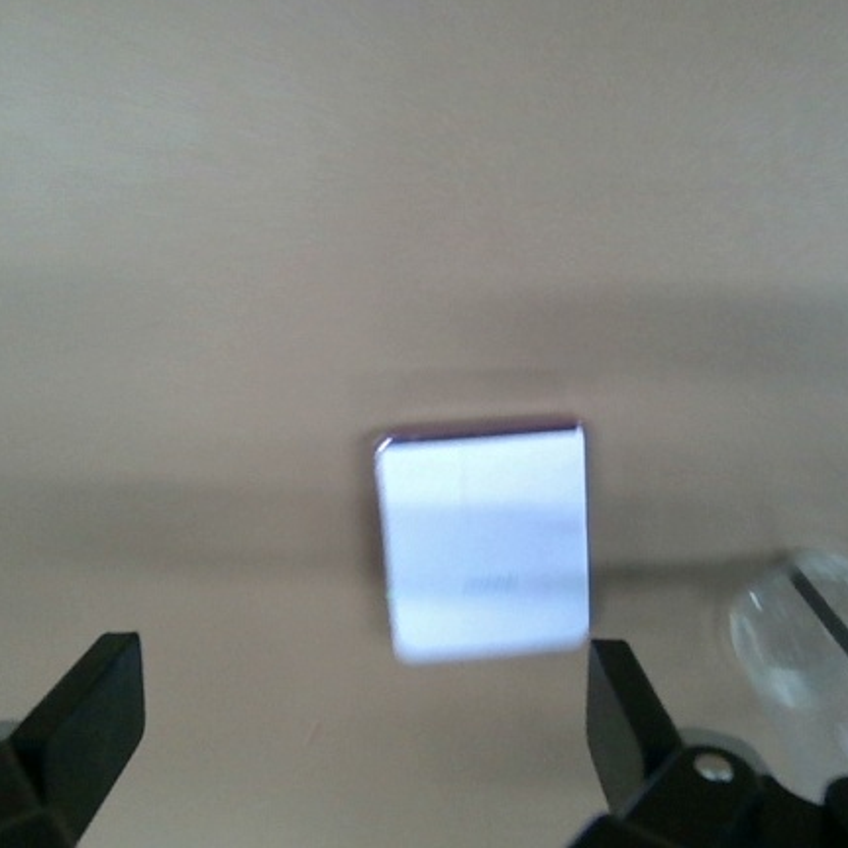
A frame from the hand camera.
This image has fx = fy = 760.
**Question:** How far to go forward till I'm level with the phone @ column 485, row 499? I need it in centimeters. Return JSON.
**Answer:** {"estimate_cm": 11.6}

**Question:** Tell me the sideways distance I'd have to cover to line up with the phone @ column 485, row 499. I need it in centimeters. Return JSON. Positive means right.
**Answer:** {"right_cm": 3.5}

